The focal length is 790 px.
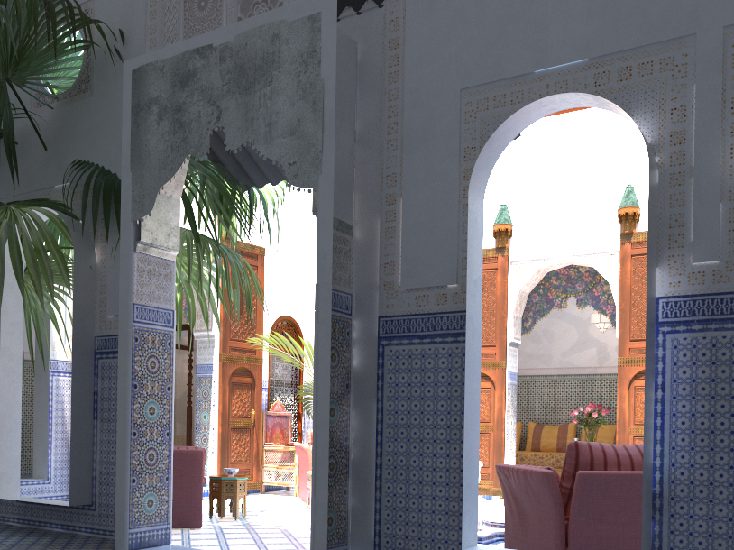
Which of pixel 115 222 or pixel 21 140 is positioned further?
pixel 21 140

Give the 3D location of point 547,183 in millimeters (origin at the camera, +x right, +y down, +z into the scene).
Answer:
(1752, -860, 8072)

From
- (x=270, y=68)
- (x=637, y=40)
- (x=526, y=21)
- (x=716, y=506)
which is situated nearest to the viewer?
(x=716, y=506)

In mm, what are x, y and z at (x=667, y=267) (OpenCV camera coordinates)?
(1039, -19, 2834)

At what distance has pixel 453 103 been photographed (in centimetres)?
339

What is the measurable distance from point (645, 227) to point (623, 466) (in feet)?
14.5

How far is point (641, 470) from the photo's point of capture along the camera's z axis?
3.51 metres

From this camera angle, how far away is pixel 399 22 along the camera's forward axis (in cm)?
360

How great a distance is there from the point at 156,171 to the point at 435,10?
143cm

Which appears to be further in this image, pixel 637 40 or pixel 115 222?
pixel 115 222

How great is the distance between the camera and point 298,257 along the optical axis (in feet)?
29.4

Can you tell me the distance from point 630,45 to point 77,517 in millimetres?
3520

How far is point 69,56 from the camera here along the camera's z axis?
514 centimetres

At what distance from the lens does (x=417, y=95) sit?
137 inches

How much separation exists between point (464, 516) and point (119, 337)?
192 cm

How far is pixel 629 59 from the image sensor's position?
9.99 ft

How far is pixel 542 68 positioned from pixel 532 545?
6.84ft

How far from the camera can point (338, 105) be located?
352 centimetres

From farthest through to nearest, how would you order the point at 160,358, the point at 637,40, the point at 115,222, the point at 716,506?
the point at 115,222 > the point at 160,358 > the point at 637,40 > the point at 716,506

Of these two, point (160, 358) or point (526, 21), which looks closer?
point (526, 21)

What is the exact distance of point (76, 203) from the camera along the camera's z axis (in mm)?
4570

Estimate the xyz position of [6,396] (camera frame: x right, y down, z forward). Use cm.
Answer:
(-212, 70, 452)

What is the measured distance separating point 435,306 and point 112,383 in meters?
1.96
